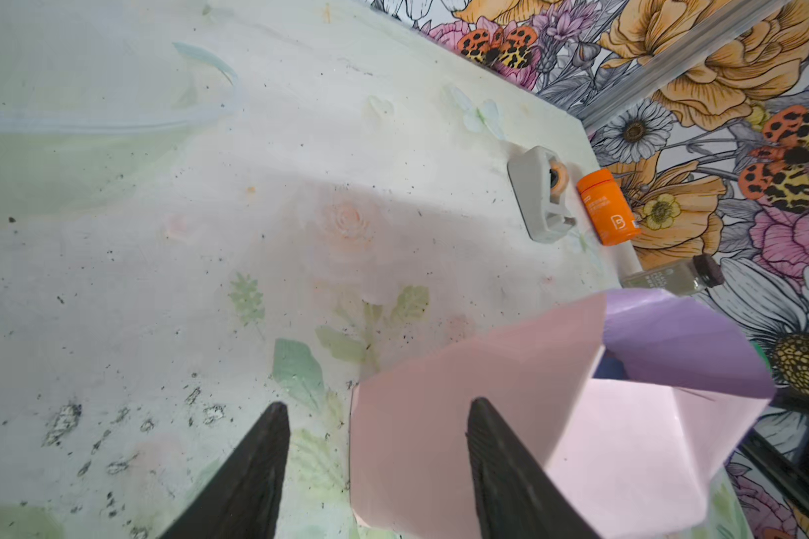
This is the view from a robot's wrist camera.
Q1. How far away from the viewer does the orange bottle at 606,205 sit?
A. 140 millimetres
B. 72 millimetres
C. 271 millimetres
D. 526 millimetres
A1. D

